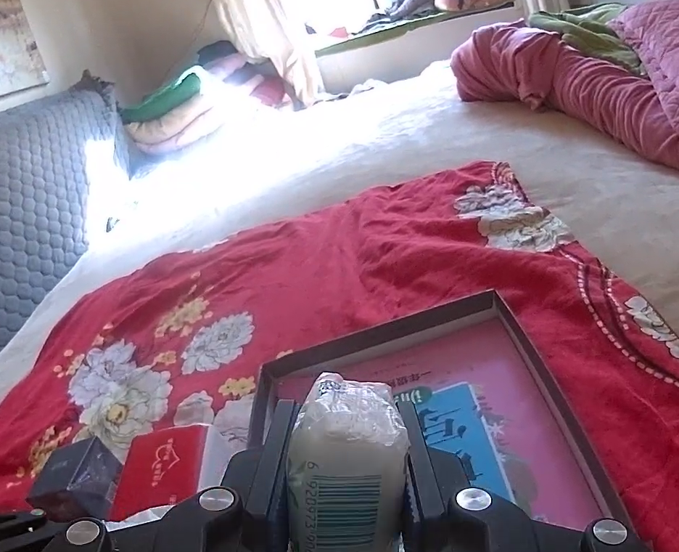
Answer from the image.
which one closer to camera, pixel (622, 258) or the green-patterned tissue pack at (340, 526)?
I'd say the green-patterned tissue pack at (340, 526).
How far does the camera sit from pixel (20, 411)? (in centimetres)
54.1cm.
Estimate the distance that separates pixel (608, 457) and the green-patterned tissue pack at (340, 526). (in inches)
My estimate is 9.4in.
